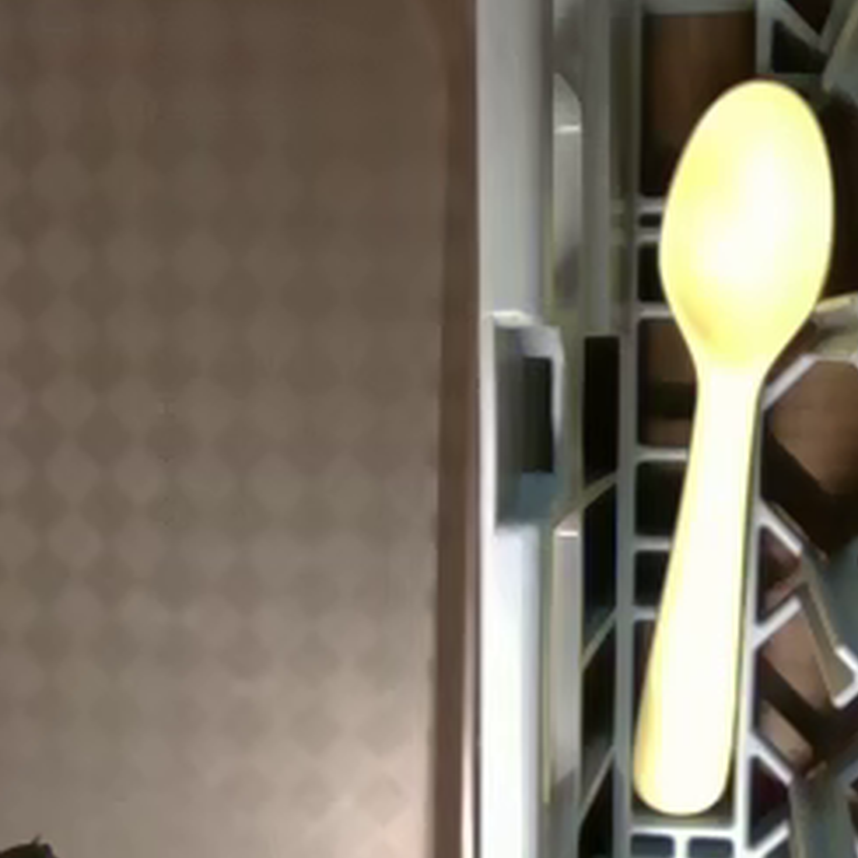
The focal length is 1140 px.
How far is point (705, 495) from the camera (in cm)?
23.6
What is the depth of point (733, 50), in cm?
24.0
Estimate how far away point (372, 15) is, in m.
0.26
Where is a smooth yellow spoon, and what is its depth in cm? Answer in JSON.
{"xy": [719, 432], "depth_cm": 23.2}
